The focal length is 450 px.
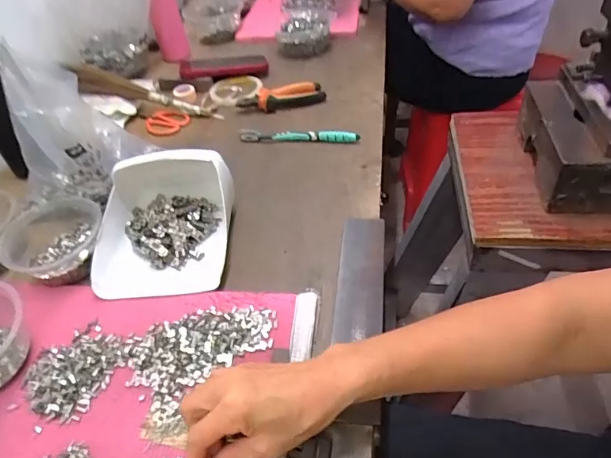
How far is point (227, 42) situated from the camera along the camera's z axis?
3.303ft

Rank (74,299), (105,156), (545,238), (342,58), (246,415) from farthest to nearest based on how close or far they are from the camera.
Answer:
(342,58) > (105,156) > (545,238) > (74,299) > (246,415)

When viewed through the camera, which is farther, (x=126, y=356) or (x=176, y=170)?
(x=176, y=170)

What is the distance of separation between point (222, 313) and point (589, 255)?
1.488 ft

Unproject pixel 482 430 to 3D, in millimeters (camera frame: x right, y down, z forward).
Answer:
(192, 219, 485)

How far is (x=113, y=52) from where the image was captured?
842 mm

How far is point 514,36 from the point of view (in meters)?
1.032

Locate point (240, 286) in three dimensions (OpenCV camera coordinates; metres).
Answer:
(-0.072, 0.063, 0.490)

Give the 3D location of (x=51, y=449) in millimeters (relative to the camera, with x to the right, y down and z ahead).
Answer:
(-217, 189, 384)

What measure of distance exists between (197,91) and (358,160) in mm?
372

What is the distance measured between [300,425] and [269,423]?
2.2 centimetres

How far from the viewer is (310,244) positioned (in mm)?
535

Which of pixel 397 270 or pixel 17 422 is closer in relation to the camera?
pixel 17 422

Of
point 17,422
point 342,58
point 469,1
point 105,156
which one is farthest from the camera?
point 469,1

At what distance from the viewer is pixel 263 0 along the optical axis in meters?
1.168

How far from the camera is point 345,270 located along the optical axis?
0.491 m

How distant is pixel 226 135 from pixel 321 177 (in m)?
0.188

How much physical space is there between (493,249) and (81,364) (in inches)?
19.33

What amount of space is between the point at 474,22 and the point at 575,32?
4.798ft

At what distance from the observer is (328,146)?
2.225ft

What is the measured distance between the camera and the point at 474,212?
0.595 metres

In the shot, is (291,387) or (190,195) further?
(190,195)

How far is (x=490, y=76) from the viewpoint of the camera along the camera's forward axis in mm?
1114
